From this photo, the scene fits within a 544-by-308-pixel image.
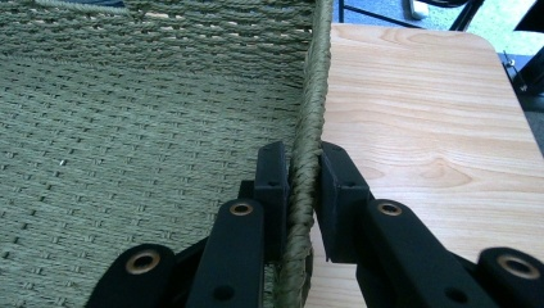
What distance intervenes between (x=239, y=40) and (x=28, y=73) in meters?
0.217

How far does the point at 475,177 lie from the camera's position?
0.699 ft

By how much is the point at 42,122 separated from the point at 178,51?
136mm

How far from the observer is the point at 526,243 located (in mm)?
187

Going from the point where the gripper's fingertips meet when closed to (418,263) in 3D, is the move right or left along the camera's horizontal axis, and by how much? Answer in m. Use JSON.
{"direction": "right", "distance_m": 0.020}

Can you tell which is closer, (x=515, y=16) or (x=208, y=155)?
(x=208, y=155)

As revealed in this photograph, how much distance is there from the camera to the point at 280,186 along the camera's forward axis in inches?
3.06

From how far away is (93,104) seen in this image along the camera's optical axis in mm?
256

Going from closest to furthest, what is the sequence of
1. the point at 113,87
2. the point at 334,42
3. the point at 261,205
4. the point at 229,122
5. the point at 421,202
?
the point at 261,205 < the point at 421,202 < the point at 229,122 < the point at 113,87 < the point at 334,42

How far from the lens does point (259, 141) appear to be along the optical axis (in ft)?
0.746

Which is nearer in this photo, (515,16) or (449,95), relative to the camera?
(449,95)

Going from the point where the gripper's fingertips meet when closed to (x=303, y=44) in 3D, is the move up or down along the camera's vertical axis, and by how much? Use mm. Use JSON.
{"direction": "up", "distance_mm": 92}

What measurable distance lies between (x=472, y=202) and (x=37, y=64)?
0.408 m

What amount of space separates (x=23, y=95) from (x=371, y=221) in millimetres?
326

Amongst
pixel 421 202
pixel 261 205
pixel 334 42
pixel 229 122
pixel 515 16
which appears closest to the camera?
pixel 261 205

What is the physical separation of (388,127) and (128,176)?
0.707ft

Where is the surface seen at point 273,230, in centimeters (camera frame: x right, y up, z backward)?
(0.1, -2.1, -7.7)

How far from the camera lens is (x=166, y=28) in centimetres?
23.2

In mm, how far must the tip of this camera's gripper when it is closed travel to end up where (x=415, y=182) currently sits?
140

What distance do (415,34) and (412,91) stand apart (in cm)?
9.1

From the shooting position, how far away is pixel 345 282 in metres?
0.176

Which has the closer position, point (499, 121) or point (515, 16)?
point (499, 121)

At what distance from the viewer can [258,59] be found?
0.790 ft

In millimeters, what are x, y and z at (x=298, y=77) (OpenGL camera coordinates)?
(24, 68, -249)

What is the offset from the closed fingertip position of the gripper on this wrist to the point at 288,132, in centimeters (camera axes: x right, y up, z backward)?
(0.5, 2.4, -11.6)

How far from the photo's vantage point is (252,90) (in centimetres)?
25.7

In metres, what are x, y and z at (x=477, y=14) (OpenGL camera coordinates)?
(1.012, 0.682, -1.358)
